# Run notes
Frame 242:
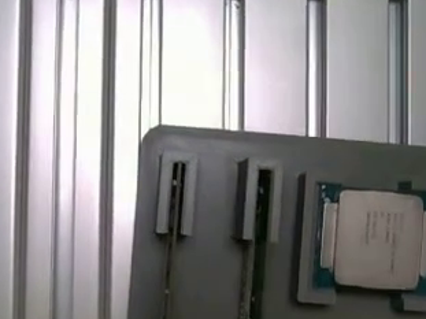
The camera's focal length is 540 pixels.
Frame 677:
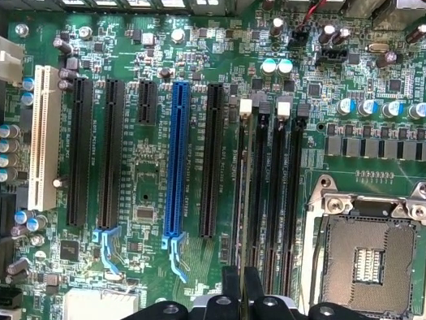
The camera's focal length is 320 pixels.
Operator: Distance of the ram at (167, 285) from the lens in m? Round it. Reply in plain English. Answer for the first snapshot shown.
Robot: The depth is 0.24 metres.
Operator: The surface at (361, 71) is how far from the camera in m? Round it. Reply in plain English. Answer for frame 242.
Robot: I'd say 0.27 metres.
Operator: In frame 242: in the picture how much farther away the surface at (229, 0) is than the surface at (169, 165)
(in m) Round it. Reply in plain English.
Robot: Estimated 0.05 metres.
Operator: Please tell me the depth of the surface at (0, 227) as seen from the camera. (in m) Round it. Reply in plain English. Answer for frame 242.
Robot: About 0.24 metres from the camera.
